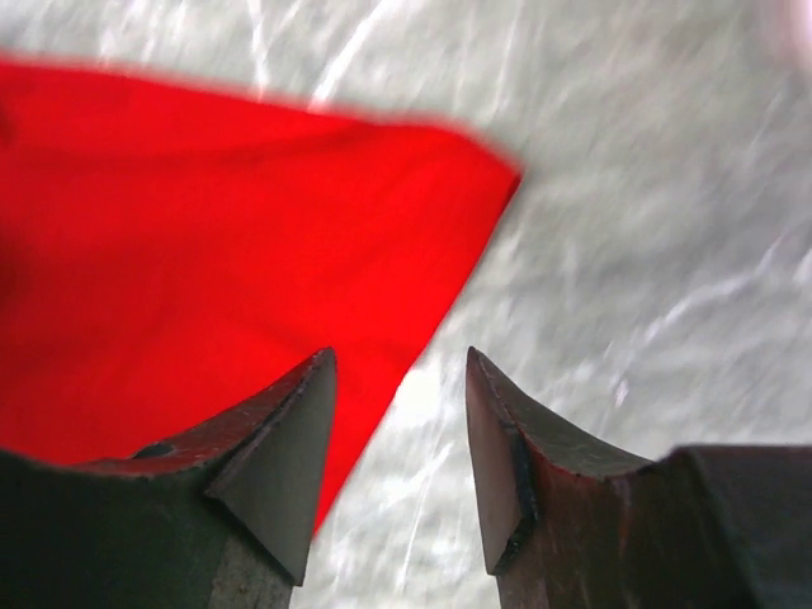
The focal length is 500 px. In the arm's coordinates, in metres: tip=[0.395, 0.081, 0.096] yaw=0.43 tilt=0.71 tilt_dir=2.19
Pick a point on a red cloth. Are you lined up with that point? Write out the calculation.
Red cloth: pixel (198, 237)
Going straight down, the gripper lands at: (435, 310)
Error right in the picture ≈ -0.115 m
Error up in the picture ≈ 0.032 m
Picture right, in the arm's axes = (cos(yaw), sin(yaw)) = (cos(0.43), sin(0.43)) = (0.909, 0.417)
Picture up, in the arm's axes = (-sin(yaw), cos(yaw)) = (-0.417, 0.909)
Move = error right * picture right + error up * picture up = -0.115 * (0.909, 0.417) + 0.032 * (-0.417, 0.909) = (-0.118, -0.019) m
New position = tip + move = (0.395, 0.081) + (-0.118, -0.019) = (0.277, 0.062) m
Distance to move = sqrt((-0.118)^2 + (-0.019)^2) = 0.120 m
Lined up (within 0.02 m)? 0.120 >= 0.02, so no
